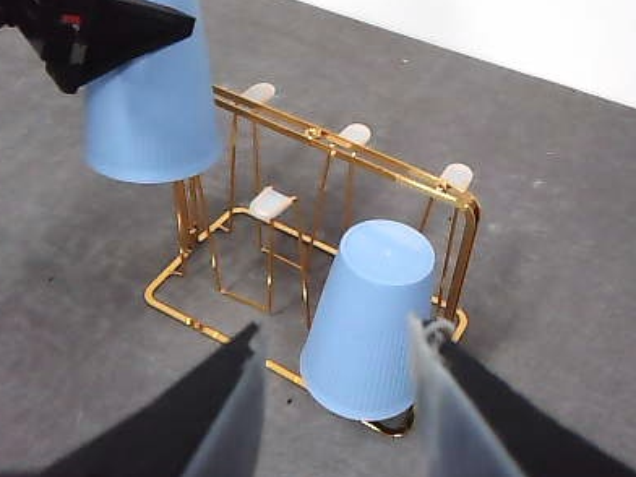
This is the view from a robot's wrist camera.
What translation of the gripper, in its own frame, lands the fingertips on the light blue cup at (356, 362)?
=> Right by 0.3cm; down by 17.3cm; forward by 25.0cm
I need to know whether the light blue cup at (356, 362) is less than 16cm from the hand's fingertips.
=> No
